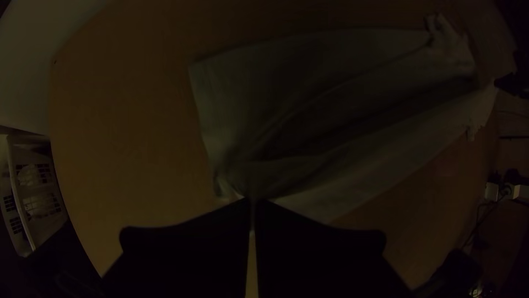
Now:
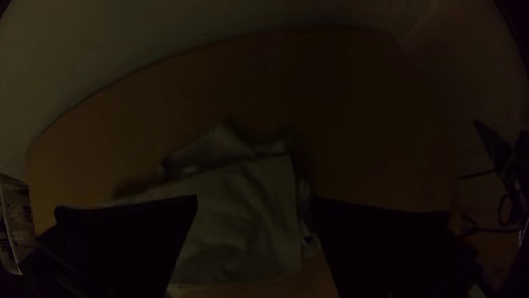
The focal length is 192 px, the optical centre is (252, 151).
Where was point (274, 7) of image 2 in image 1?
out of view
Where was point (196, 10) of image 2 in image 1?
out of view
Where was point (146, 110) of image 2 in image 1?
out of view
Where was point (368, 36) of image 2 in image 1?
out of view
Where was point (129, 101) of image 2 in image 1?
out of view
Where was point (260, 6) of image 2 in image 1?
out of view
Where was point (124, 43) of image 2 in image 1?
out of view
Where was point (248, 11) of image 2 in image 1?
out of view
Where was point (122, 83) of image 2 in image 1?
out of view
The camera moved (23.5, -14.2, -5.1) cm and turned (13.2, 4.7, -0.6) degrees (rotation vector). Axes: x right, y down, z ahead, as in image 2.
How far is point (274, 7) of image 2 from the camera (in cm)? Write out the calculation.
Same point in image 1: out of view, so can't triangulate
Estimated depth ~ 31.8 cm
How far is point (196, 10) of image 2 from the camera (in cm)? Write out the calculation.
Same point in image 1: out of view, so can't triangulate
Estimated depth ~ 26.4 cm
